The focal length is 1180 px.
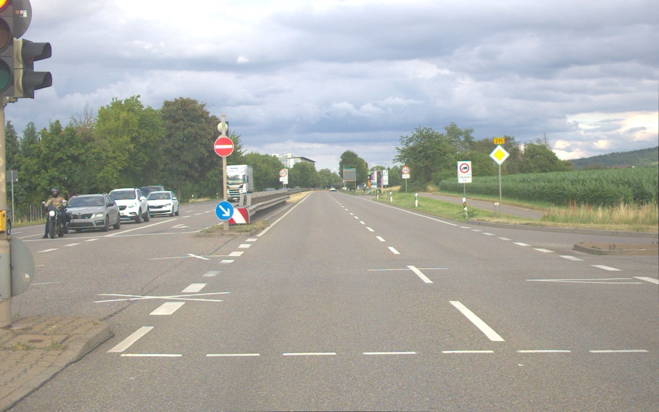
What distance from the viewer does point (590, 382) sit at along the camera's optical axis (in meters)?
9.14

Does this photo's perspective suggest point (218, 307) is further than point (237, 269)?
No

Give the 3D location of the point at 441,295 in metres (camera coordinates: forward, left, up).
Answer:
(16.33, -1.58, -1.29)

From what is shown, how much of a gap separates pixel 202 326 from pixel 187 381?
3.66 m

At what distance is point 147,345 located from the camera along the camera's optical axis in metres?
11.3

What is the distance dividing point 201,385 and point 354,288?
29.0 ft

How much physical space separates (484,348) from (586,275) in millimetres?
9653

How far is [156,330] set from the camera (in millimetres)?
12466

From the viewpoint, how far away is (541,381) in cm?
914

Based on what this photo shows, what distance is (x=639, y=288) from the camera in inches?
699

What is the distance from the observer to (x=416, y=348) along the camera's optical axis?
1104 centimetres

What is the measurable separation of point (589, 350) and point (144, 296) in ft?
23.9

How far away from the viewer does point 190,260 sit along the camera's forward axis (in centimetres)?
2431

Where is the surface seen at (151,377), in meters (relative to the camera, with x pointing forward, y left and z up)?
(9.37, 1.40, -1.39)

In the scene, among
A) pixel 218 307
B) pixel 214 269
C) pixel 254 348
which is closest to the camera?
pixel 254 348

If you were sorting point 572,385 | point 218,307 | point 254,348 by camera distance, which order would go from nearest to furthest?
point 572,385 → point 254,348 → point 218,307

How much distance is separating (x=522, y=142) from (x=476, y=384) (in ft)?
125

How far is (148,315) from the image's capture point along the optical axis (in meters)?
13.9

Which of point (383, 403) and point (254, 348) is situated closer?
point (383, 403)

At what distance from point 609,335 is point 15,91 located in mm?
6342

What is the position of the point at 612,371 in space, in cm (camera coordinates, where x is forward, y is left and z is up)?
(960, -233, -138)

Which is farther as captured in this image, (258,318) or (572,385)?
(258,318)

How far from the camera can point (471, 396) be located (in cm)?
851
